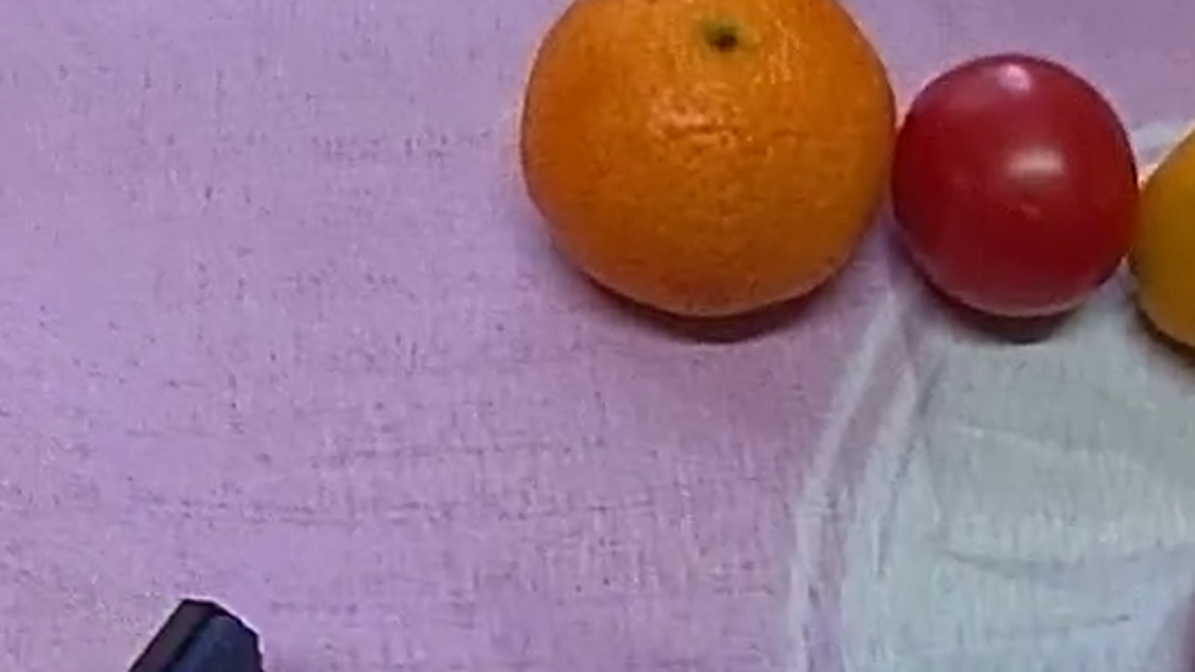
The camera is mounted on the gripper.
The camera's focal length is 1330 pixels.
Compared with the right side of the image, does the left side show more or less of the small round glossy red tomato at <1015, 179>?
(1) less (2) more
1
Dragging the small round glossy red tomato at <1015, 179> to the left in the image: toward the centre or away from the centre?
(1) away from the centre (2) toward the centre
2
